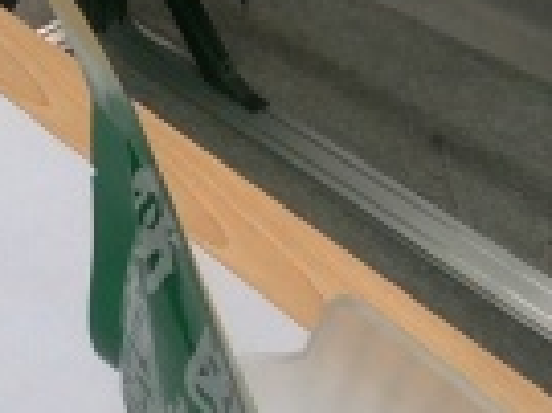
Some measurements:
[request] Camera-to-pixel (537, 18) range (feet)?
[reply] 5.7
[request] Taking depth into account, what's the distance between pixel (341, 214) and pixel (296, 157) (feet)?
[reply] 0.4
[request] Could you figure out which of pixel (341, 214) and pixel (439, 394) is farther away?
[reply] pixel (341, 214)
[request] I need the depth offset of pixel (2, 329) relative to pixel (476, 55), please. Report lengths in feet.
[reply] -4.3
